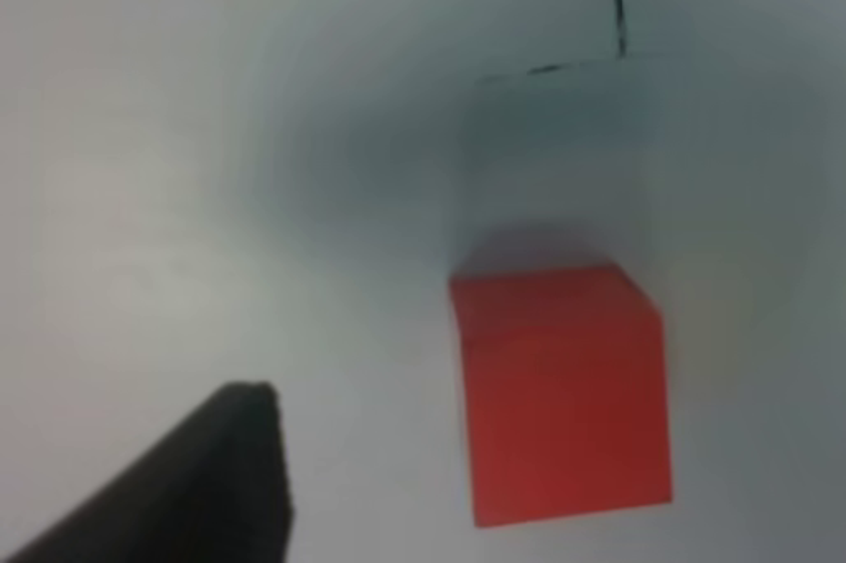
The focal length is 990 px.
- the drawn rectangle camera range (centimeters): 22.6
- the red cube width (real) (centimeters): 4.0
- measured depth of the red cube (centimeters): 19.5
